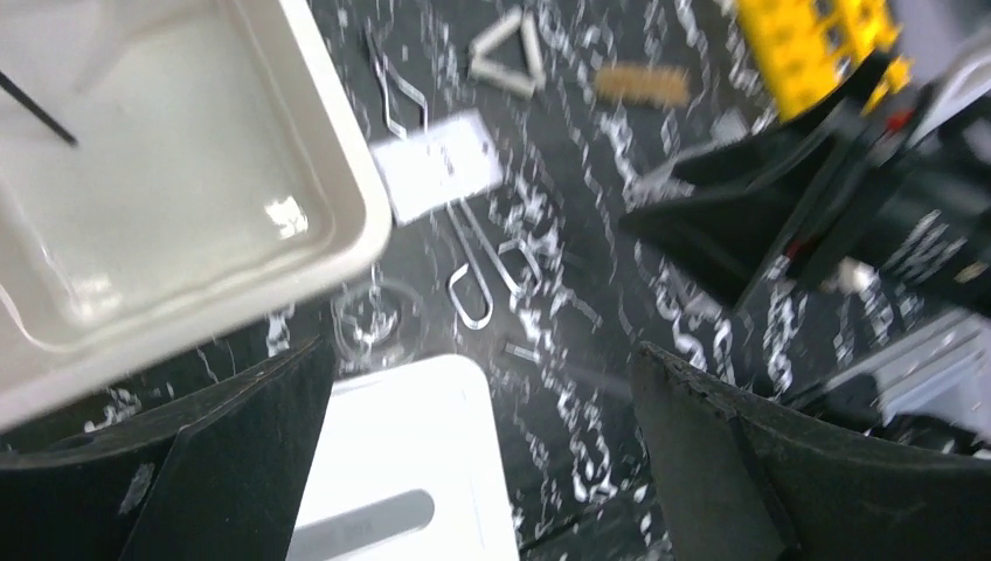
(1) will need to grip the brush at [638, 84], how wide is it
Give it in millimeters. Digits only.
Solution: 31
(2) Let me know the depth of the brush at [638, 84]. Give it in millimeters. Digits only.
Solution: 430
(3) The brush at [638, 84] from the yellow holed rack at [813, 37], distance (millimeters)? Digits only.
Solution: 217
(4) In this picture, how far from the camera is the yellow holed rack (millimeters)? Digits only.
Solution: 494
